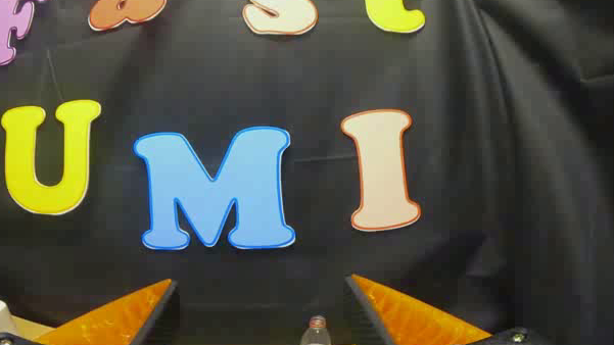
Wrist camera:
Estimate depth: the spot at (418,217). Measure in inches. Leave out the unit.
28.3
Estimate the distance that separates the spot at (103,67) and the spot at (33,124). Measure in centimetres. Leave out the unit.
24.8
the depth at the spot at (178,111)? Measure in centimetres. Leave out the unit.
64.5
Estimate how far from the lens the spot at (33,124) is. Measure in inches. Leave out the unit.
22.9
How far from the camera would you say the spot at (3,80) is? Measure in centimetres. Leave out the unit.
55.2
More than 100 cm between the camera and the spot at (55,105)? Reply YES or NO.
NO
